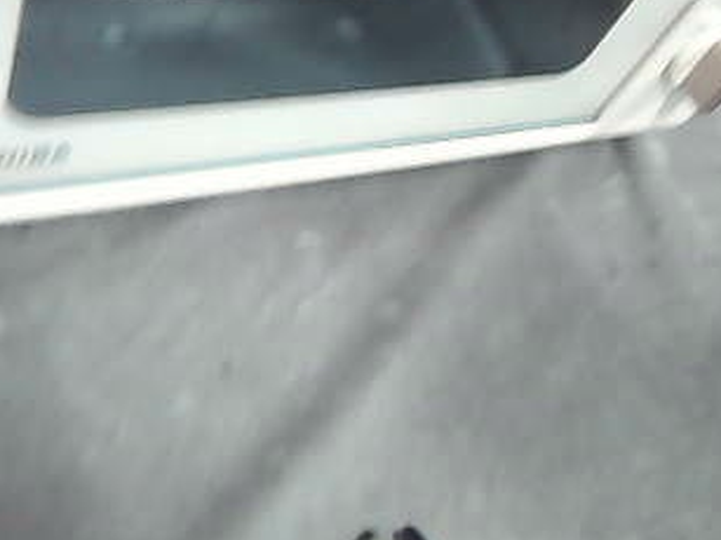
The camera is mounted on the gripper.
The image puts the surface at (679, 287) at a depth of 488 millimeters.
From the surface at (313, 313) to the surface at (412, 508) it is 83 millimeters.
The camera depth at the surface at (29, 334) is 356 millimeters.
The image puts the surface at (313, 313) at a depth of 405 millimeters.
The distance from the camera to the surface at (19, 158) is 330 millimeters.
